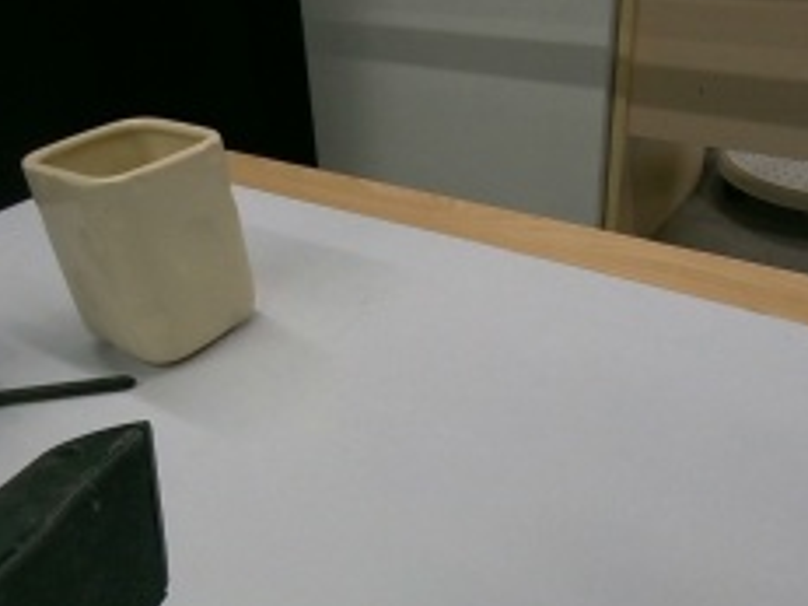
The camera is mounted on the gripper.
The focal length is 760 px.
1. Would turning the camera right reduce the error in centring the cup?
no
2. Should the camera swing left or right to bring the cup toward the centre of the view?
left
